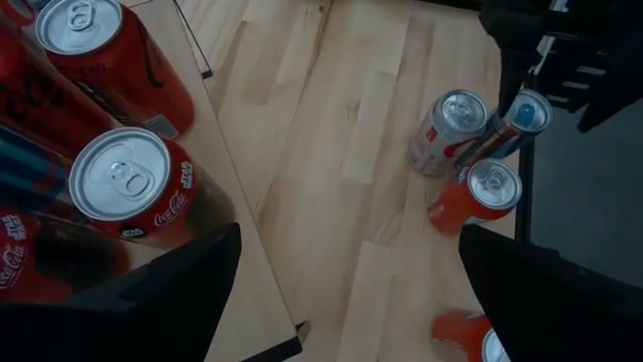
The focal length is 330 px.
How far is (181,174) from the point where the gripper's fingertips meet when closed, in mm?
118

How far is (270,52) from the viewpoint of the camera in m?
0.53

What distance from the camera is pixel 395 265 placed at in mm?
418

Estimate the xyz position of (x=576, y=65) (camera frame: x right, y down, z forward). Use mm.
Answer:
(456, -213, 581)

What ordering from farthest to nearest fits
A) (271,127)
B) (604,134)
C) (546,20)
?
1. (604,134)
2. (271,127)
3. (546,20)

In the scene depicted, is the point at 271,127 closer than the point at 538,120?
No

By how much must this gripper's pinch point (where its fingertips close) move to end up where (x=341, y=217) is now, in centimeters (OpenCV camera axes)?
(1.3, 2.6, 32.9)

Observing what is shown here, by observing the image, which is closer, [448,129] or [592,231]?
[448,129]

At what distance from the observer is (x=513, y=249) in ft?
0.28

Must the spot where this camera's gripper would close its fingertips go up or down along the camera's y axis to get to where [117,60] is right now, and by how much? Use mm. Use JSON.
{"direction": "up", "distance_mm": 101}

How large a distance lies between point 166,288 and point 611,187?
1.70 metres

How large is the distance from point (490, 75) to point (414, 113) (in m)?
0.15

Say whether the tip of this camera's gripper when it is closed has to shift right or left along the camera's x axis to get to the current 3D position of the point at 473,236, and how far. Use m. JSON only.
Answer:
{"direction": "right", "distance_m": 0.036}

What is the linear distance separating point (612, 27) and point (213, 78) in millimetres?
478

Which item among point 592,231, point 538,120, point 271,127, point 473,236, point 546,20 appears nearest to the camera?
point 473,236

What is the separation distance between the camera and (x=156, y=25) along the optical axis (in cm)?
36.2

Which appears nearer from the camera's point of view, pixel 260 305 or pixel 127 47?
pixel 127 47

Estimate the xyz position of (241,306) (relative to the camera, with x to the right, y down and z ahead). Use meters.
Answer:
(-0.067, 0.099, 0.264)

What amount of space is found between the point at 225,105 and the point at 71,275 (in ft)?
1.10

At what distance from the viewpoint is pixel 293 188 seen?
0.45m

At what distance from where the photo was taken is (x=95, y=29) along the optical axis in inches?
8.16

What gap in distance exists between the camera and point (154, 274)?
0.226ft

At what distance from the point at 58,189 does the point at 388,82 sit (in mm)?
436

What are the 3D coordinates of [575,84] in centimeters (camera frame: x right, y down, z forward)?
(48.3, -19.0, 61.8)

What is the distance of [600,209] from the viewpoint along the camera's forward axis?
1249 mm

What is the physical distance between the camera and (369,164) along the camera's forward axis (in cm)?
46.5

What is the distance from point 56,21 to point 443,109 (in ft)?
1.12
